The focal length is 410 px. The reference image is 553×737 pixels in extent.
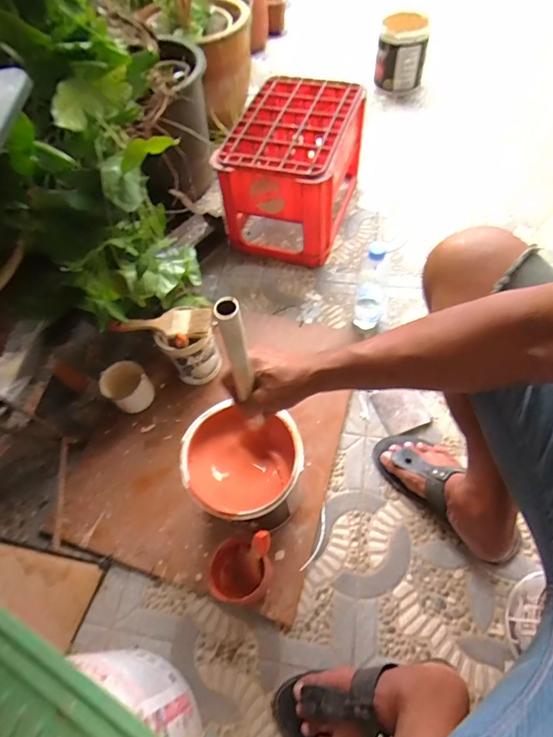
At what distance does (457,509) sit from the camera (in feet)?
2.138

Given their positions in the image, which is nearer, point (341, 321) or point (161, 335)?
point (161, 335)

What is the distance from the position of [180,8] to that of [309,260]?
2.559 feet

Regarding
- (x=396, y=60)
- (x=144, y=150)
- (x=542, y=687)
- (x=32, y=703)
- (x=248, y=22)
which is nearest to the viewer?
(x=32, y=703)

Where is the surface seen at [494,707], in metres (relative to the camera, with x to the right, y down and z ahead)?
(0.191, 0.297, 0.356)

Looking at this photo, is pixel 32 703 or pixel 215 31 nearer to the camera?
pixel 32 703

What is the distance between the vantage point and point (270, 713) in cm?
60.6

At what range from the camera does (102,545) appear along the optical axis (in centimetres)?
74.1

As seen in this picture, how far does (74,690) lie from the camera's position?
310 mm

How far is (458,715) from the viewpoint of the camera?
51.1cm

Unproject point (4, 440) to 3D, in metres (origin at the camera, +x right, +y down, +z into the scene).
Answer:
(-0.467, 0.123, 0.696)

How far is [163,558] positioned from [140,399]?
0.304 meters

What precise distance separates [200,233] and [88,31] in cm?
46.6

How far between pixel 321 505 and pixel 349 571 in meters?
0.116

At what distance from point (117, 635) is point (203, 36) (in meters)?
1.461

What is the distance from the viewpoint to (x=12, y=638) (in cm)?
32.8

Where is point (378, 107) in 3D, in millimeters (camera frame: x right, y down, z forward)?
(361, -925, 1440)

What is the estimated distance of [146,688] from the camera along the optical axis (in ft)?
1.668

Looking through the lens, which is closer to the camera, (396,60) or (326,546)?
(326,546)

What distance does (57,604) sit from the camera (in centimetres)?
61.7

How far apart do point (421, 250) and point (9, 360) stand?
3.067ft

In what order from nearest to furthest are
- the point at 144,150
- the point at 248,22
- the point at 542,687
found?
the point at 542,687, the point at 144,150, the point at 248,22

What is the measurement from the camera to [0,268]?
66.9cm
